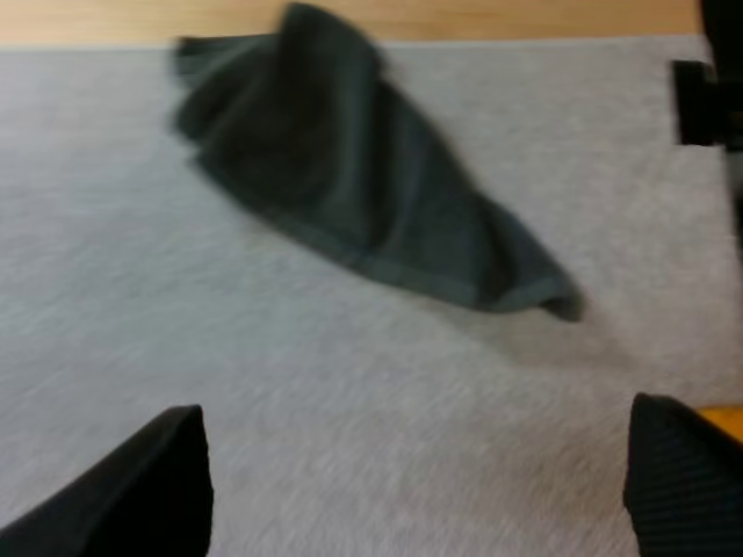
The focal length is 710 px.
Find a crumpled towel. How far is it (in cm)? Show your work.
Position in the image: (350, 185)
Edges: (302, 244), (437, 130)
Size in the image = sqrt((437 - 302)^2 + (244 - 130)^2) = 177 px
True size ≈ 10.8 cm
Depth = focal length * true size / size in the image = 710 * 10.8 / 177 = 43.3 cm
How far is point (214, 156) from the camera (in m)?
0.435
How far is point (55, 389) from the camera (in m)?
0.410
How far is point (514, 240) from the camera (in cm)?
40.6
